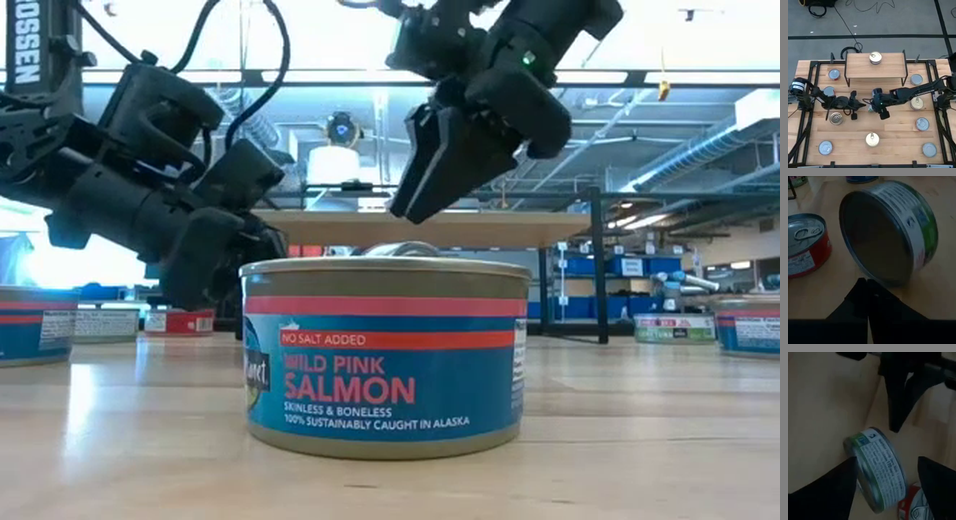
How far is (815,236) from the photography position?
0.562ft

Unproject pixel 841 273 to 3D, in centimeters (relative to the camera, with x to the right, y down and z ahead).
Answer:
(-3.2, 1.4, 17.0)

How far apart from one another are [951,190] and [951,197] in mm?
30

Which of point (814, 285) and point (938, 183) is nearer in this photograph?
point (814, 285)

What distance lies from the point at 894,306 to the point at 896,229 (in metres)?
0.048

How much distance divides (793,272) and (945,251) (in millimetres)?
165

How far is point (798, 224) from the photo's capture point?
0.625 feet

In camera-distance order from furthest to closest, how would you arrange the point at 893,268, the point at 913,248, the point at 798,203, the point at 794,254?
the point at 798,203
the point at 794,254
the point at 893,268
the point at 913,248

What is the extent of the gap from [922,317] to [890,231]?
0.193ft

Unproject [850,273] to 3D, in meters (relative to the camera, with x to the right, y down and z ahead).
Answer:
(-0.022, 0.014, 0.169)

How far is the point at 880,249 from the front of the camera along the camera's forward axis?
121 mm

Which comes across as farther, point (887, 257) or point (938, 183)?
point (938, 183)

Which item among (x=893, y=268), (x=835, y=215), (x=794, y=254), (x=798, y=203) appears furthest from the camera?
(x=798, y=203)

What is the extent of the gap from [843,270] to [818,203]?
0.189m

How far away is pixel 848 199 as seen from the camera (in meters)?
0.119

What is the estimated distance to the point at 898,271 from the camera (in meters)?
0.122

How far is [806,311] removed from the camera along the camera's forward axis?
13.8 centimetres

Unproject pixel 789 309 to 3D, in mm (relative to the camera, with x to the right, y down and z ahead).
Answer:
(-75, 45, 141)

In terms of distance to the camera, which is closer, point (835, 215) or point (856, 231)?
point (856, 231)

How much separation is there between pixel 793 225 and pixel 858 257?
4.05 inches

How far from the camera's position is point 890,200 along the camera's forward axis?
10.1 cm

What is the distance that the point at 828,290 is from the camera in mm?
155

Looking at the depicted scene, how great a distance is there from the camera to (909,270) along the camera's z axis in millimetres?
113
